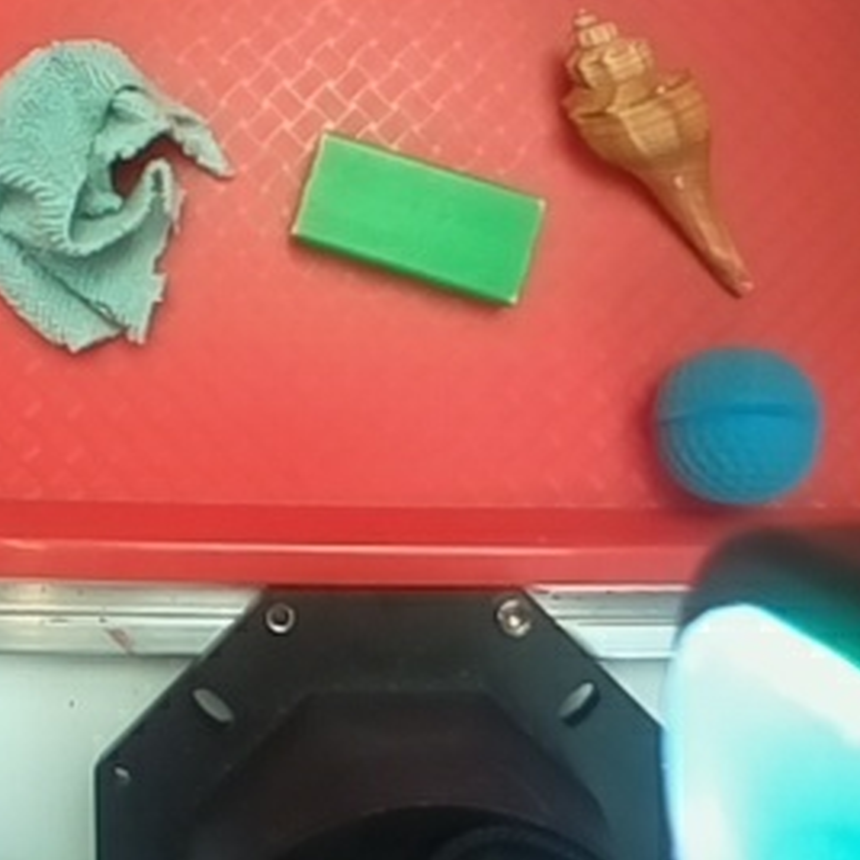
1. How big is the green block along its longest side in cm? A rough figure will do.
6 cm.
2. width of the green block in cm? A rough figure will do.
3 cm.
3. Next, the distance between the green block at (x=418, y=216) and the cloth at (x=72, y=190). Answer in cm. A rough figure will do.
9 cm.
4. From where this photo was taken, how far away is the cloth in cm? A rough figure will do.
26 cm.
